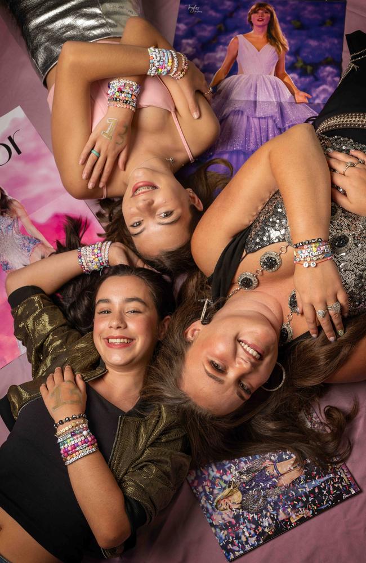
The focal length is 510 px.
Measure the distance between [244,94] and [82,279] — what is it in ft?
4.46

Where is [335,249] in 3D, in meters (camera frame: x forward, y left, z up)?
(1.85, -0.56, 0.12)

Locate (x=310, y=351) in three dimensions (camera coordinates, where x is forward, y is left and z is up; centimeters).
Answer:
(199, -50, -27)

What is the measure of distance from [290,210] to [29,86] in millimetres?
1944

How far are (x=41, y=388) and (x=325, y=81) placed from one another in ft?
7.21

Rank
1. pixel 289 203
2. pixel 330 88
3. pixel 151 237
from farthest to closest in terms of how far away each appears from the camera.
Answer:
pixel 330 88
pixel 151 237
pixel 289 203

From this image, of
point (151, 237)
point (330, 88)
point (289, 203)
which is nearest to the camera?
point (289, 203)

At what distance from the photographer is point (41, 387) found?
6.67 ft

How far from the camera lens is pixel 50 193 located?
277 cm

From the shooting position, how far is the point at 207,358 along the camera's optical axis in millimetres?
1785

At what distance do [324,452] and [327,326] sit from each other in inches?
27.0

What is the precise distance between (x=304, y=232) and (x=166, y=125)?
1.10 meters

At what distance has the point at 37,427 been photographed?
1.98m

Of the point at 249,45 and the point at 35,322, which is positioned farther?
the point at 249,45

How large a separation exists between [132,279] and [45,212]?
0.85 m

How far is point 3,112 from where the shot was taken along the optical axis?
2906 millimetres

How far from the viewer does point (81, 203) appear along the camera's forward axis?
108 inches

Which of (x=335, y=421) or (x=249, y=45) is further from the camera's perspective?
(x=249, y=45)

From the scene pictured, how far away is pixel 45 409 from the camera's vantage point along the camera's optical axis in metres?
2.02

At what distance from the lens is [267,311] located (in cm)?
192

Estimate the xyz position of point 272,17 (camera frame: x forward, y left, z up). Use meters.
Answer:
(2.90, -0.51, 1.52)

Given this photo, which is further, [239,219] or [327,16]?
[327,16]

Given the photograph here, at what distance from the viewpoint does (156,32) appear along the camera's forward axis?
2.54m
